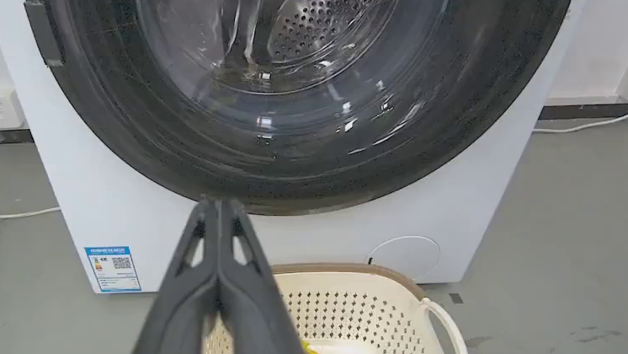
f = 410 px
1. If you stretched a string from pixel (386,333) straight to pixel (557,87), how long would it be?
~0.89 m
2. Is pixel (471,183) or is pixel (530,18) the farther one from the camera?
pixel (471,183)
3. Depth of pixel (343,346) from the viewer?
~0.63 m
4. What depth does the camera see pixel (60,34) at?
~0.35 m
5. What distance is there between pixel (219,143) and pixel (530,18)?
~0.33 m
